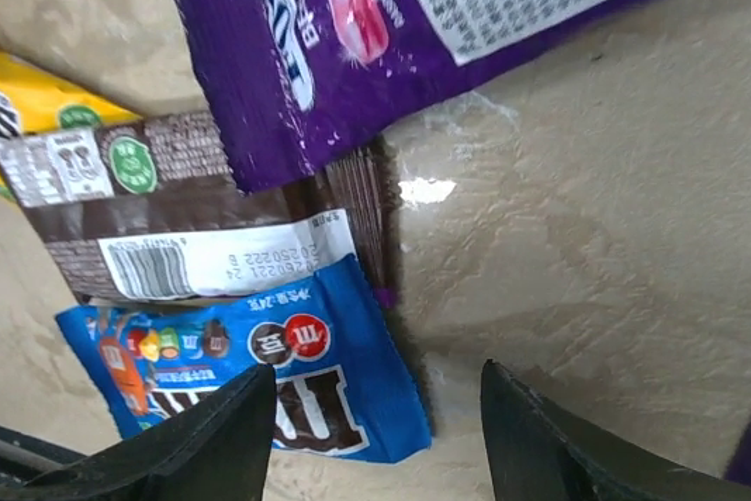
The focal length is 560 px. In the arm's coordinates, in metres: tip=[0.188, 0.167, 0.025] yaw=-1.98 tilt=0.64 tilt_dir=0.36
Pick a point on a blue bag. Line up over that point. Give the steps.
Blue bag: at (349, 404)
Where the gripper would land: (385, 366)
Gap right in the picture ~ -0.008 m
Gap up in the picture ~ -0.011 m
Picture right, in the arm's axes = (cos(yaw), sin(yaw)) = (cos(-1.98), sin(-1.98)) = (-0.398, -0.917)
Picture up, in the arm's axes = (-sin(yaw), cos(yaw)) = (0.917, -0.398)
Move = gap right * picture right + gap up * picture up = -0.008 * (-0.398, -0.917) + (-0.011) * (0.917, -0.398) = (-0.007, 0.012) m
New position = tip + move = (0.188, 0.167) + (-0.007, 0.012) = (0.181, 0.179) m
Length of the move = sqrt((-0.007)**2 + 0.012**2) = 0.014 m
Lined up to begin with (within 0.02 m)? 0.014 < 0.02, so yes
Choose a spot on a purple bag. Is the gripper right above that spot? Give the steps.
Purple bag: at (315, 54)
Where the gripper would land: (385, 366)
Gap right in the picture ~ -0.007 m
Gap up in the picture ~ 0.080 m
Picture right, in the arm's axes = (cos(yaw), sin(yaw)) = (cos(-1.98), sin(-1.98)) = (-0.398, -0.917)
Picture up, in the arm's axes = (-sin(yaw), cos(yaw)) = (0.917, -0.398)
Move = gap right * picture right + gap up * picture up = -0.007 * (-0.398, -0.917) + 0.080 * (0.917, -0.398) = (0.076, -0.025) m
New position = tip + move = (0.188, 0.167) + (0.076, -0.025) = (0.264, 0.142) m
Length of the move = sqrt(0.076**2 + (-0.025)**2) = 0.080 m
Lined up (within 0.02 m)? 0.080 >= 0.02, so no
